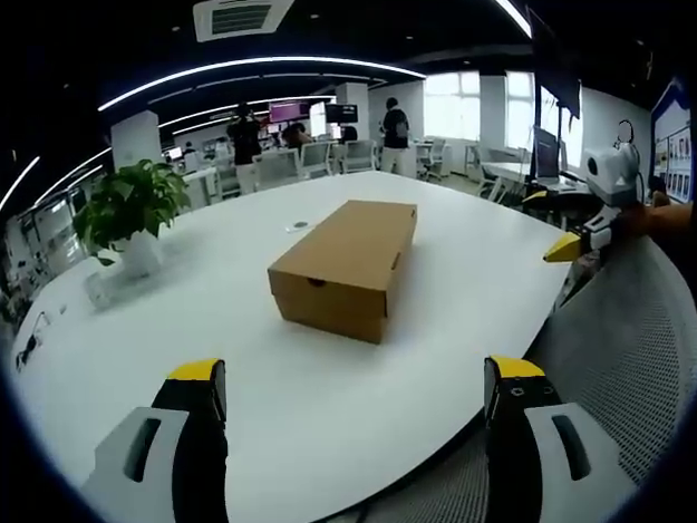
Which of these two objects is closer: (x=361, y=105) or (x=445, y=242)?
(x=445, y=242)

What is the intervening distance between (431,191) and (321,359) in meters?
0.84

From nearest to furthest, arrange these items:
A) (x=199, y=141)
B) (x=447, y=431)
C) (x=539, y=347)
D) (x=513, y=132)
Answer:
(x=447, y=431), (x=539, y=347), (x=513, y=132), (x=199, y=141)

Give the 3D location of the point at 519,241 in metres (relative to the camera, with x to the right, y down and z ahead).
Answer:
(0.445, -0.051, 0.498)

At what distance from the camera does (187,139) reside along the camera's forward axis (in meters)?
4.74

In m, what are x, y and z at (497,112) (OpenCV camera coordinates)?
(3.135, -3.158, 3.483)

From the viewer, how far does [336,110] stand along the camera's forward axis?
3457 mm

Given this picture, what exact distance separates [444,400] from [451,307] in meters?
0.16

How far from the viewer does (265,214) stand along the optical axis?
2.492 ft

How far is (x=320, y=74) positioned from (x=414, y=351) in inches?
253.20

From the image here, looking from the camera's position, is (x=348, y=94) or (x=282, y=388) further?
(x=348, y=94)

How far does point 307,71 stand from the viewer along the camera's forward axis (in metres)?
4.28

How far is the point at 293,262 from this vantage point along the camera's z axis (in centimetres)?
29.8

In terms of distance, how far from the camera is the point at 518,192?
2055 mm

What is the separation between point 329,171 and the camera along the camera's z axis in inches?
117.36

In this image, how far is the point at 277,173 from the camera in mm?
2127

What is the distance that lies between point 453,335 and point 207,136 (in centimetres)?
720.9

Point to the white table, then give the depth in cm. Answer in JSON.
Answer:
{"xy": [214, 316], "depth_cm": 34.4}
